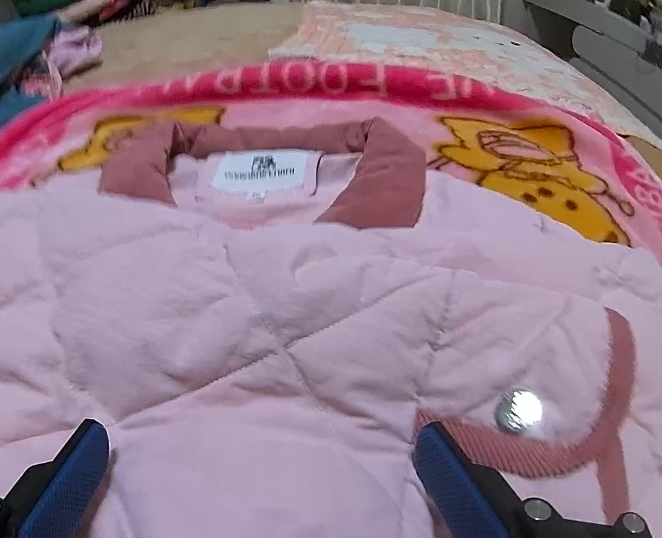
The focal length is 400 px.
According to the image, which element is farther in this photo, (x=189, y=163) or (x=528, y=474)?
(x=189, y=163)

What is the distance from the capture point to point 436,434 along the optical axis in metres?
0.097

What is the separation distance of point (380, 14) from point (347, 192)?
109.4 cm

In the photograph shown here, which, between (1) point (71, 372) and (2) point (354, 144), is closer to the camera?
(1) point (71, 372)

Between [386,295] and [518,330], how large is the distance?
0.048 meters

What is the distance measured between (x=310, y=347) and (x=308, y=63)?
416 mm

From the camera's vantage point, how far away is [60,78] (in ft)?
1.967

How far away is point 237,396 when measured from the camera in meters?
0.107

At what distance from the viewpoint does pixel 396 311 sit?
0.130 m

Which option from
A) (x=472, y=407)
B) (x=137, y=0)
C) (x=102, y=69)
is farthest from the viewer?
(x=137, y=0)

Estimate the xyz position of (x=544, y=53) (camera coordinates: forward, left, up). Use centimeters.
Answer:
(90.6, -64.8, 64.1)

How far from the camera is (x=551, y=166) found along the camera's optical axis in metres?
0.355

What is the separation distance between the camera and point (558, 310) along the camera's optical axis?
0.128 m

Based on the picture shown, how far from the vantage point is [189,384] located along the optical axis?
108 mm

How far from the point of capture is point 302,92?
430 millimetres

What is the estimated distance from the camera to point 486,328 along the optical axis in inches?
4.98

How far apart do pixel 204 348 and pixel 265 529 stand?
58mm

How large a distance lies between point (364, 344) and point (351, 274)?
0.027 m

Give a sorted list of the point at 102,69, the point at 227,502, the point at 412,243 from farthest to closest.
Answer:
the point at 102,69 → the point at 412,243 → the point at 227,502

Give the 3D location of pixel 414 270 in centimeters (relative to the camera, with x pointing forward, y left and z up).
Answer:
(14.2, -3.1, 0.0)

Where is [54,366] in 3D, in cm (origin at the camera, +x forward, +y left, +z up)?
(10.3, 9.0, -3.0)

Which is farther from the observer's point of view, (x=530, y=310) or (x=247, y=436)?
(x=530, y=310)

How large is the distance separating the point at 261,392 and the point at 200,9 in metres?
1.558
